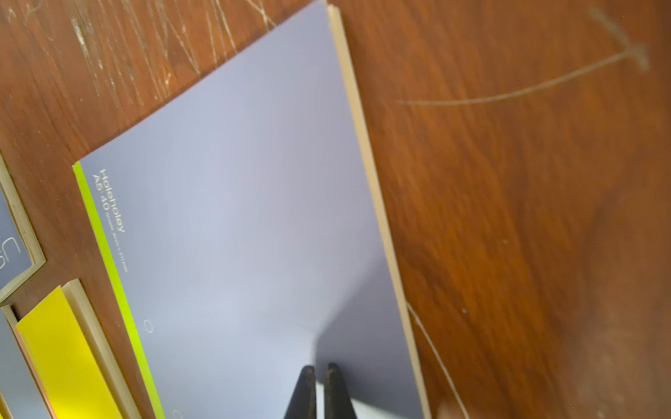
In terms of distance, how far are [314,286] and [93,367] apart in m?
0.181

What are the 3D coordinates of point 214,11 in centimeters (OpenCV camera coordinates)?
(-3.9, -5.9, 9.4)

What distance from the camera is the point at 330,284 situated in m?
0.092

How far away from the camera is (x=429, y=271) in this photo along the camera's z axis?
79 millimetres

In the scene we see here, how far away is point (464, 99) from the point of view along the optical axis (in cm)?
6.8

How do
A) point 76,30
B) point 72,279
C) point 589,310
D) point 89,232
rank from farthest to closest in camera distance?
1. point 72,279
2. point 89,232
3. point 76,30
4. point 589,310

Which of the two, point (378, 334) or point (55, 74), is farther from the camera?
point (55, 74)

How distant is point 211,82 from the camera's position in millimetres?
98

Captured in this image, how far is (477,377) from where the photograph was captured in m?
0.078

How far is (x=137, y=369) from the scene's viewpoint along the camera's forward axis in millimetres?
162

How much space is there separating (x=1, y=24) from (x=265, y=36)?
187 mm

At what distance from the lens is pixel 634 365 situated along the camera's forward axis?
0.063m

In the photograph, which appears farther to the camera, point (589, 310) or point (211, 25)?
point (211, 25)

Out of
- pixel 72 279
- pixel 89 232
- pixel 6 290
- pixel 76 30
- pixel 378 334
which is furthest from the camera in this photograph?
pixel 6 290

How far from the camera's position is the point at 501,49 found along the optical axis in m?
0.064

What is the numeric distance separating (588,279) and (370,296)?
0.168 ft

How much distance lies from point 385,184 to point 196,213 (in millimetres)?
78

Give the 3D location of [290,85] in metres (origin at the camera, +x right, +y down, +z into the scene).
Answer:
(-0.014, -0.034, 0.086)

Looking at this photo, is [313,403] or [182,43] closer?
[313,403]

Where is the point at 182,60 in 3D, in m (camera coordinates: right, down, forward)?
(-0.055, -0.050, 0.103)

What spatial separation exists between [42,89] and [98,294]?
0.361ft

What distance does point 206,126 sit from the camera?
0.102 m

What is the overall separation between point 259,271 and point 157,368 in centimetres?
10.2
